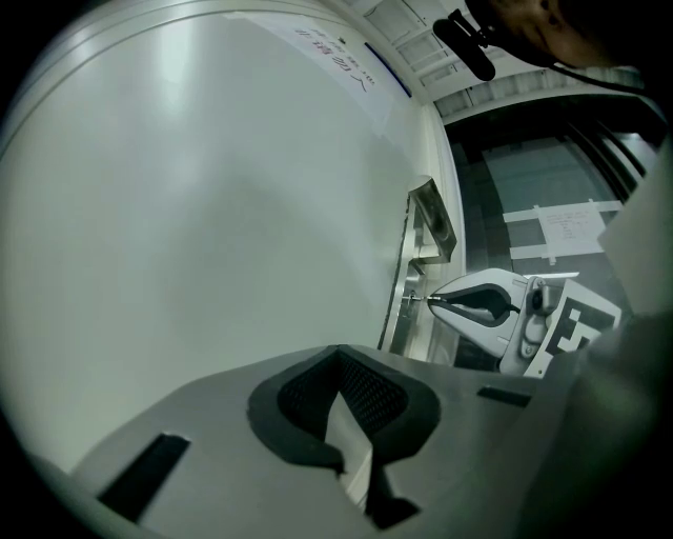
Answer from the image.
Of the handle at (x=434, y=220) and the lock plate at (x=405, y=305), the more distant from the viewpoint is the lock plate.
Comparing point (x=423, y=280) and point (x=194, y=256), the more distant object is point (x=423, y=280).
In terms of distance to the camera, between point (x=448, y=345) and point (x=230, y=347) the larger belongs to point (x=448, y=345).
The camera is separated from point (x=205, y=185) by 75 mm.
